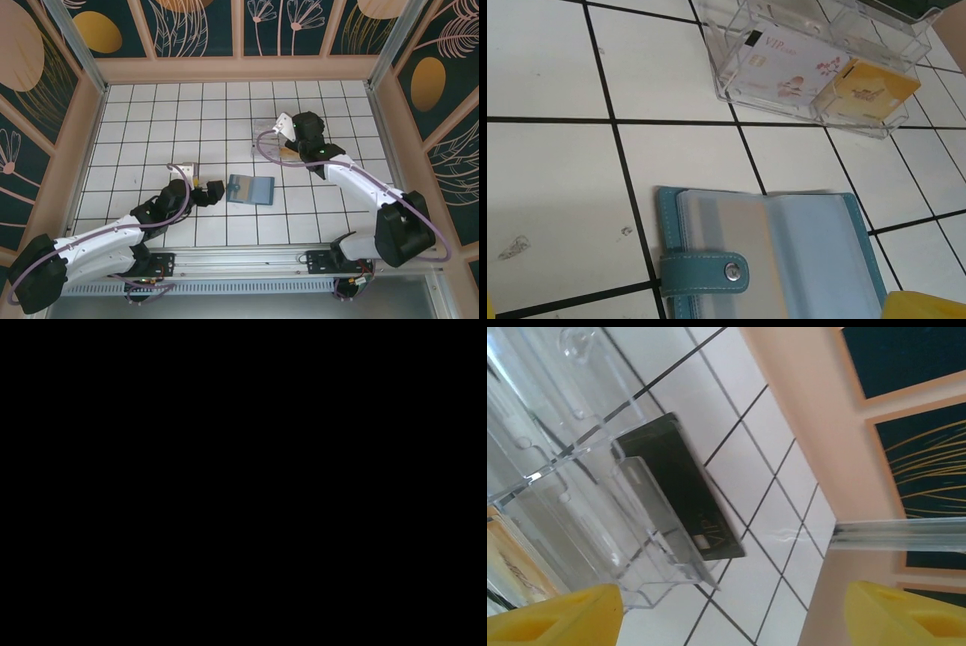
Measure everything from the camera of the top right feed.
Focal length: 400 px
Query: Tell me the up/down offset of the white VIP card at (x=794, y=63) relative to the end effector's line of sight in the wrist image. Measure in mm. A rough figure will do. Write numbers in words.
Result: up by seven millimetres
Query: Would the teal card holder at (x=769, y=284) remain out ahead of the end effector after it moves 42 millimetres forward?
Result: yes
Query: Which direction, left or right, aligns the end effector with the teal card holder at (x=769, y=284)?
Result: right
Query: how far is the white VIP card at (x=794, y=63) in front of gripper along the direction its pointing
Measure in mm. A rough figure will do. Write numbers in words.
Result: two hundred forty-one millimetres
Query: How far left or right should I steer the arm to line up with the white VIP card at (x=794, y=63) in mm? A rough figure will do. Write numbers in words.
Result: right by eighty-four millimetres
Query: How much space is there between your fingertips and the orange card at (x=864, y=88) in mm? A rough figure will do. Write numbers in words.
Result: three hundred ten millimetres
